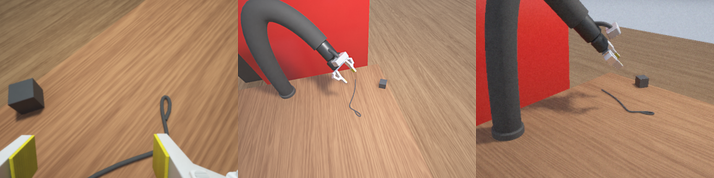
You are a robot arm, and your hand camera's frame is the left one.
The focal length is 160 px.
Hey, is the cube within 30 centimeters of your fingertips right now? Yes or no? -> yes
